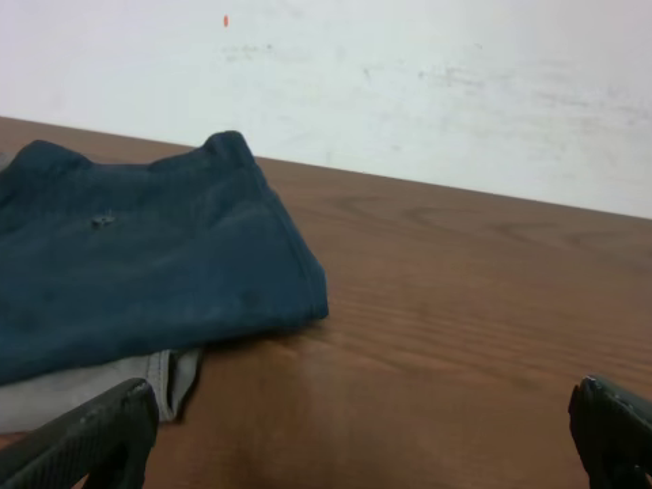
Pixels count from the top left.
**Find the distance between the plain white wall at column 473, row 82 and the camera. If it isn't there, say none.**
21.1 inches

